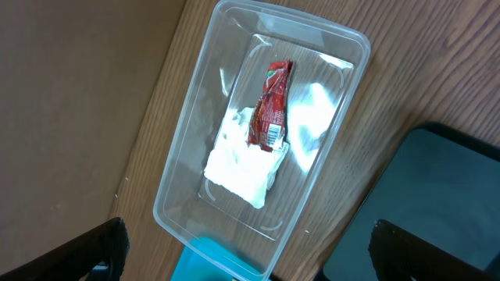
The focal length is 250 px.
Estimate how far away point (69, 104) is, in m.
0.349
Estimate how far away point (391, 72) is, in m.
0.323
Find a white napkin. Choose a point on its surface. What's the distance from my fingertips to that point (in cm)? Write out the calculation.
Where the fingertips would meet: pixel (247, 232), depth ≈ 9.5 cm
White napkin: pixel (242, 166), depth ≈ 40.2 cm
Ahead = object depth - fingertip depth = 40.2 - 9.5 = 30.7 cm
Right of the fingertips ≈ -0.8 cm
Down from the fingertips ≈ 0.8 cm
Straight-line distance = √(ahead² + right² + down²) = √(30.7² + (-0.8)² + 0.8²) = 30.7 cm
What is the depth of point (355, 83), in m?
0.273
